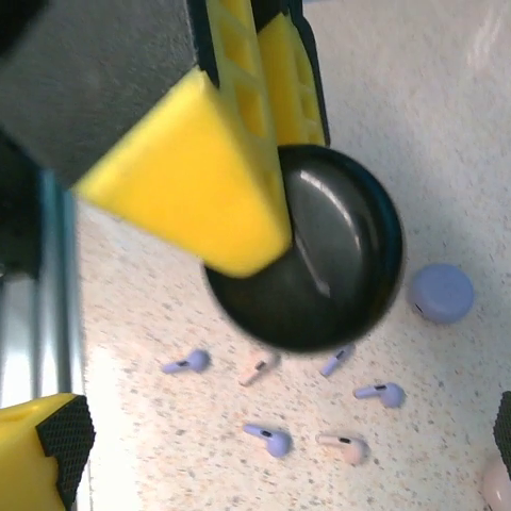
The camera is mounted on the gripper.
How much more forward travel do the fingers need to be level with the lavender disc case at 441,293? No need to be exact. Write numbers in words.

Twenty-one centimetres.

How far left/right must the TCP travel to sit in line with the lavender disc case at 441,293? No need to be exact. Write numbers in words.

Right by twelve centimetres.

